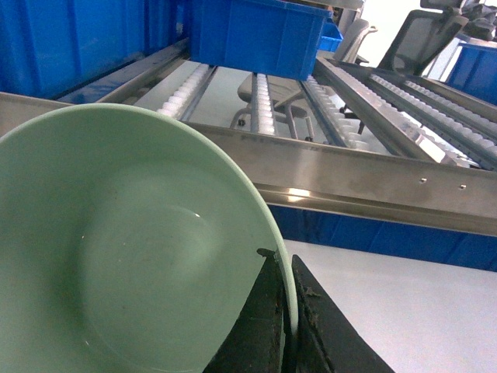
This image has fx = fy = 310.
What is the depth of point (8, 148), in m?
0.084
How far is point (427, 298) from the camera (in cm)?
47.8
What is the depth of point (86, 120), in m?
0.083
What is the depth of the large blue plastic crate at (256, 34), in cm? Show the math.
Actual span ≈ 32.2 cm
Opposite edges: (192, 24), (317, 44)
Apparent span = √((317 − 192)² + (44 − 24)²) = 127 px
Depth = focal length × actual span ÷ apparent span = 310 × 32.2 ÷ 127 = 78.6 cm
